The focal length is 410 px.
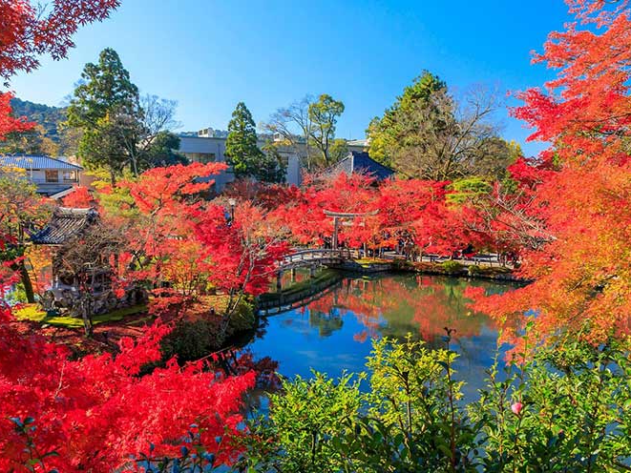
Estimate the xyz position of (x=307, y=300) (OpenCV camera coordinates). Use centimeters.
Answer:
(-31, 268, 1713)

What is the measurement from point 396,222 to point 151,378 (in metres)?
18.1

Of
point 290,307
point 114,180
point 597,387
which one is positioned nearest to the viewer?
point 597,387

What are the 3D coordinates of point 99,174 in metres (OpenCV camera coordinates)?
(-13.52, -3.86, 25.94)

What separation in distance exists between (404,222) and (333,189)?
5.48 metres

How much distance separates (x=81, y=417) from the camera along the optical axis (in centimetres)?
356

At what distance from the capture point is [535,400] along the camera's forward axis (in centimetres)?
289

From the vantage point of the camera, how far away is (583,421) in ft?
7.37

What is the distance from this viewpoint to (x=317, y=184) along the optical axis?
98.7 ft

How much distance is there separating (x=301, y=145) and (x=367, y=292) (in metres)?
25.3

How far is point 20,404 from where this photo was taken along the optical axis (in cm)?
337

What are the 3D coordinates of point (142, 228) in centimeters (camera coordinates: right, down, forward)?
(-493, -23, 1179)

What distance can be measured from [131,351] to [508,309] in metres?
6.24

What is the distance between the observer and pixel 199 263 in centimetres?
1179

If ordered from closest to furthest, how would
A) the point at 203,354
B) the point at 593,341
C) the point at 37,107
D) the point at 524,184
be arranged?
the point at 593,341
the point at 203,354
the point at 524,184
the point at 37,107

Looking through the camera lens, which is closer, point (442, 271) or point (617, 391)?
point (617, 391)

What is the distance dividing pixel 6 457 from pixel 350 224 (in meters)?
20.8

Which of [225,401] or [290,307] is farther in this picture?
[290,307]

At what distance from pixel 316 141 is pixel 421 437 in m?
36.9

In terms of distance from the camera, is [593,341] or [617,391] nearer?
[617,391]

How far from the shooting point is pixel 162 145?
28215mm

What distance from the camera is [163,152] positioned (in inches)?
1092

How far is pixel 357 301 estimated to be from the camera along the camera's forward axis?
16.7 metres
